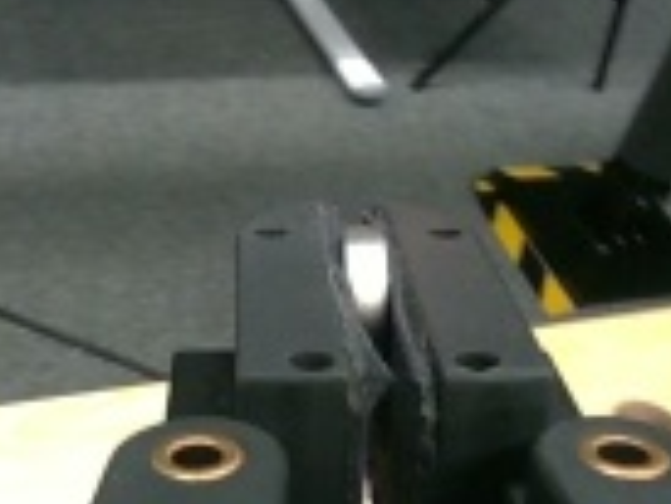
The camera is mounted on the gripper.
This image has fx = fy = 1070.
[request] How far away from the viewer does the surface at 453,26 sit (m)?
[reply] 2.320 m
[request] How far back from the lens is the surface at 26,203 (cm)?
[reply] 157.0 cm
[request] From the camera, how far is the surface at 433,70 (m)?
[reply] 2.075 m
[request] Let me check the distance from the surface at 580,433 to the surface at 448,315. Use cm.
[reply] 1.8 cm
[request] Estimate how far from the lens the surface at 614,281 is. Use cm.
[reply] 169.5 cm
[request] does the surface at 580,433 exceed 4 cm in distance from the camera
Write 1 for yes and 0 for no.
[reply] 1
